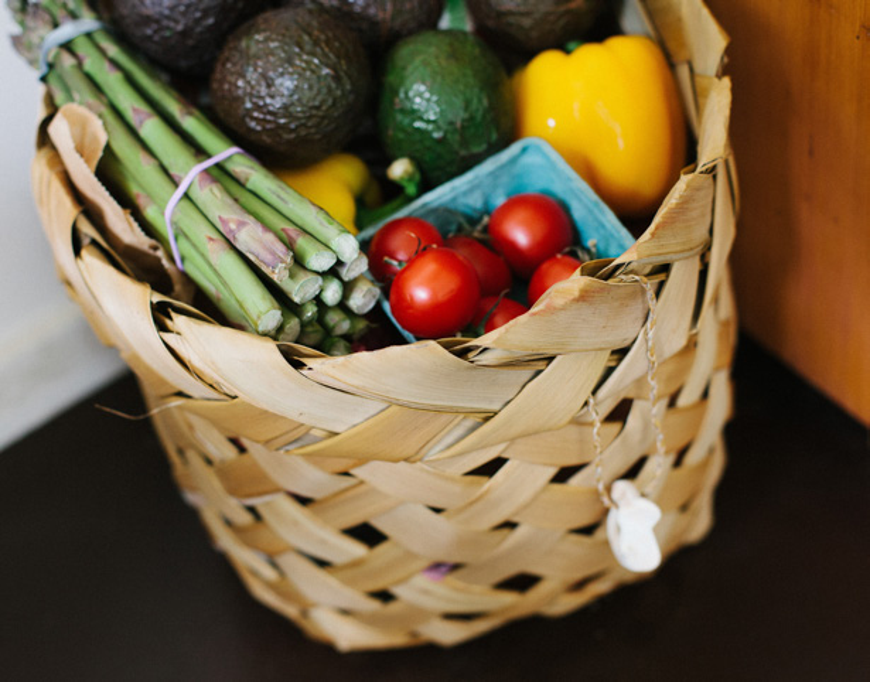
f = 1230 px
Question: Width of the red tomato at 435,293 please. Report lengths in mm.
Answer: Approx. 40 millimeters.

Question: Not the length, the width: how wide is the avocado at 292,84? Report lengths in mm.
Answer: Approx. 75 millimeters.

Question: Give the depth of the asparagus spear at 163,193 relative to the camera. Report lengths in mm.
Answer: Approx. 572 millimeters.

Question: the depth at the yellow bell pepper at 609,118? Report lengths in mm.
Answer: Approx. 609 millimeters.

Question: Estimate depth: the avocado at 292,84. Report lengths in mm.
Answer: Approx. 582 millimeters.

